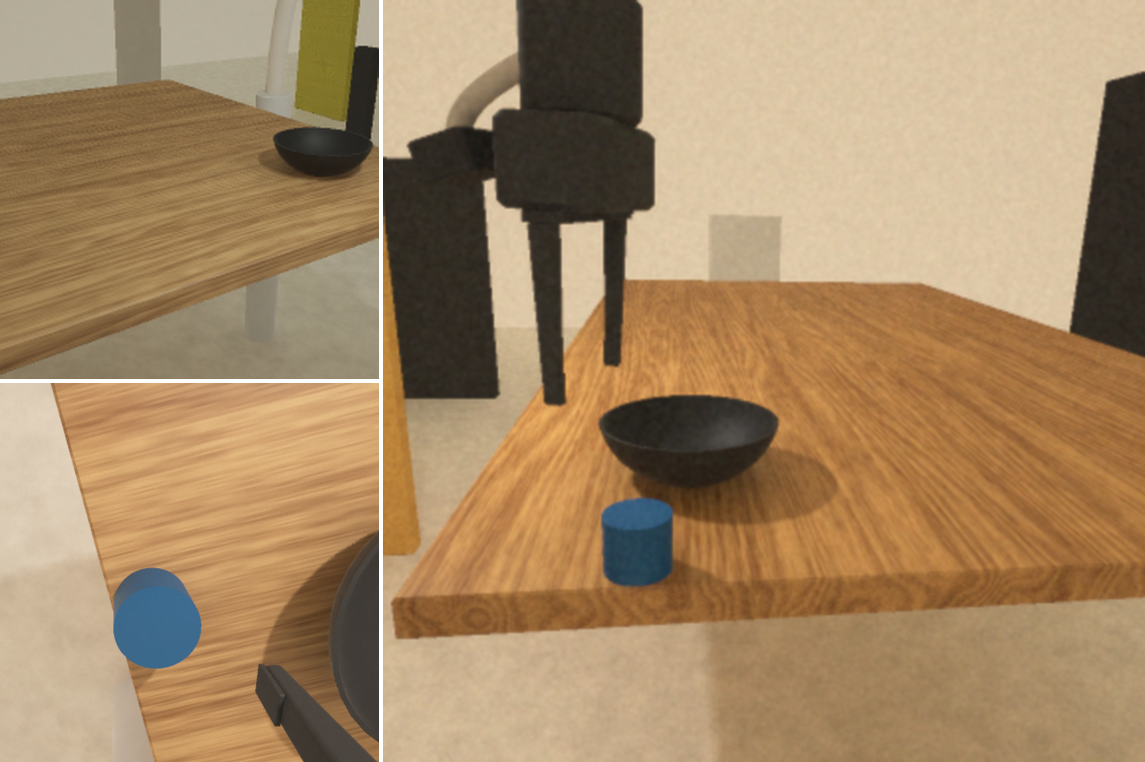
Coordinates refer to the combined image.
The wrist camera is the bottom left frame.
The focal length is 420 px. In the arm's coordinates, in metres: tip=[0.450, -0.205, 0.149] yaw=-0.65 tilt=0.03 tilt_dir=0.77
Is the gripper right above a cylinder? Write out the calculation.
Cylinder: pixel (155, 619)
Going straight down, the gripper lands at: (116, 568)
Offset right in the picture: about 0.021 m
Offset up in the picture: about -0.017 m
Picture right, in the arm's axes = (cos(yaw), sin(yaw)) = (cos(-0.65), sin(-0.65)) = (0.796, -0.605)
Picture up, in the arm's axes = (-sin(yaw), cos(yaw)) = (0.605, 0.796)
Move = offset right * picture right + offset up * picture up = 0.021 * (0.796, -0.605) + (-0.017) * (0.605, 0.796) = (0.006, -0.026) m
New position = tip + move = (0.450, -0.205) + (0.006, -0.026) = (0.456, -0.231) m
Distance to move = sqrt(0.006^2 + (-0.026)^2) = 0.027 m
Lined up (within 0.02 m)? 0.027 >= 0.02, so no
